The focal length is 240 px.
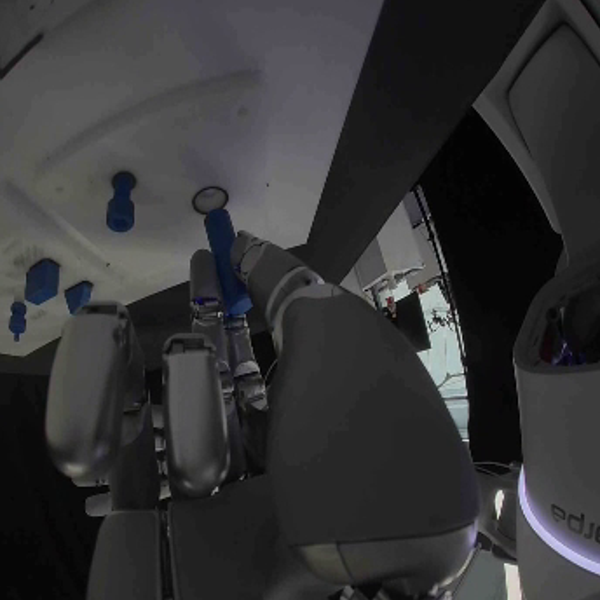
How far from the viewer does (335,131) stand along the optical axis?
13.1cm

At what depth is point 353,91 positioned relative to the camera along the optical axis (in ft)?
0.356

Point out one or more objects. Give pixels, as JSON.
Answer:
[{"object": "slim blue peg", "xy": [222, 257]}]

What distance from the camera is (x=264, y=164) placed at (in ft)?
0.433

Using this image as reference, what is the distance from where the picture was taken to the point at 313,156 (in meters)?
0.144

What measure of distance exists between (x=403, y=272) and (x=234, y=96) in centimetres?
180.1

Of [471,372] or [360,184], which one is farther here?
[471,372]

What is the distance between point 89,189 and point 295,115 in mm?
108

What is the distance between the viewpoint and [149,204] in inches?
4.51

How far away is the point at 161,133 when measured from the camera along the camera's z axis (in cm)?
8.4

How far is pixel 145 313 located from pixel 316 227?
22.0 cm

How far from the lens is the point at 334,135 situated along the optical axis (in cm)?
13.4

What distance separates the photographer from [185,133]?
91 millimetres

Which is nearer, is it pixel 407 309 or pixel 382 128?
pixel 382 128

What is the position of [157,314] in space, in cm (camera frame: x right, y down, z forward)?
(-18.7, 1.2, 27.6)

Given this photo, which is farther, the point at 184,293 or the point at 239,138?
the point at 184,293

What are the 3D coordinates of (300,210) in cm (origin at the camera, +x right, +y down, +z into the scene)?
(0.1, -6.1, 19.5)

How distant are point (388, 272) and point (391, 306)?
261mm
